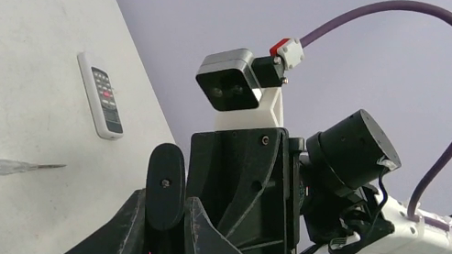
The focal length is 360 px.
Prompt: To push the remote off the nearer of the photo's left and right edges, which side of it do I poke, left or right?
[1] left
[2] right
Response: [2] right

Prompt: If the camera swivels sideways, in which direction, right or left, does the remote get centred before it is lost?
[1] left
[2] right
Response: [1] left

